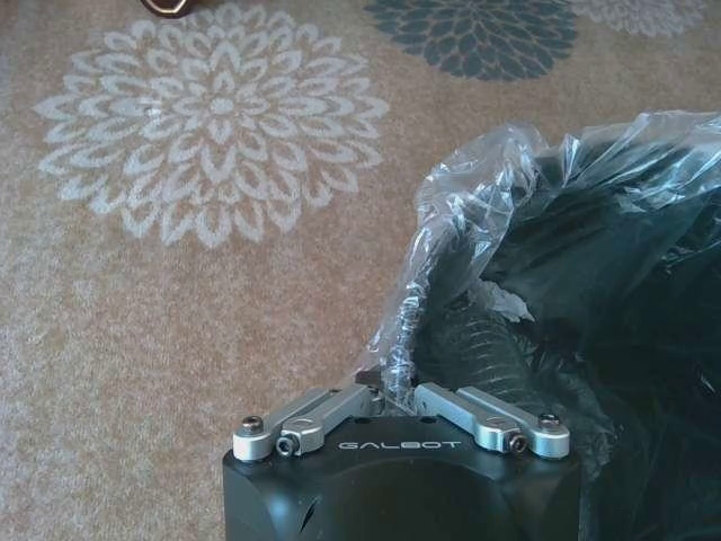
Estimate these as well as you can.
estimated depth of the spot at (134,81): 0.602 metres
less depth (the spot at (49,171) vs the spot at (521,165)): The spot at (521,165)
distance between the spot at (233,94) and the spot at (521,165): 0.535 metres
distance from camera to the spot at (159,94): 0.598 metres
